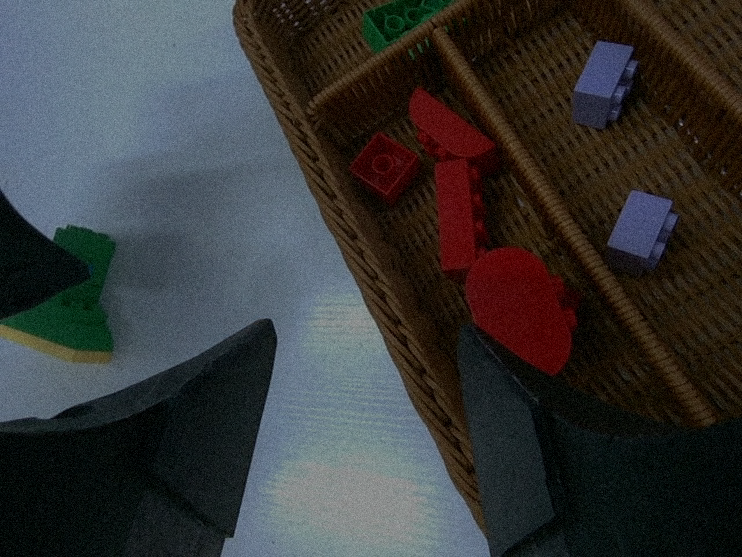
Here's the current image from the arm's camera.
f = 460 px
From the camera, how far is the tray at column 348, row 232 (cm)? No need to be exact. 25
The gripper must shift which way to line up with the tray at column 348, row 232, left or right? left
